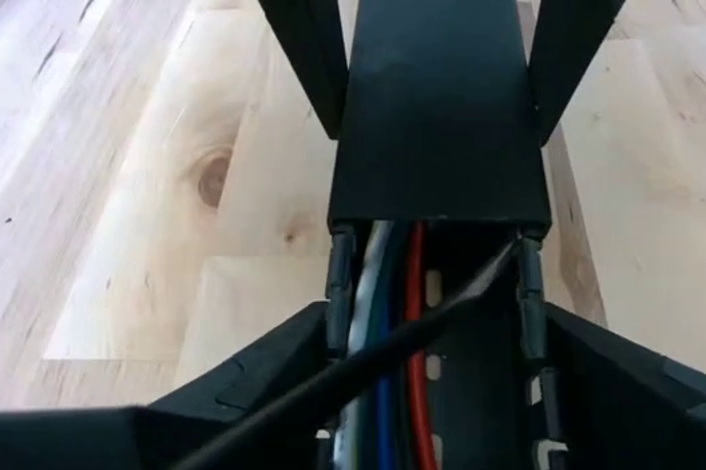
Prompt: Which way and how far, horizontally and vertically, to line the fingers up with the slotted black bar at <480, 387>?
Response: 12 mm right / 20 mm down

Prompt: How far from the camera would you say the slotted black bar at <480, 387> is?
(1) 39 mm
(2) 55 mm
(3) 115 mm
(4) 80 mm
Response: 3

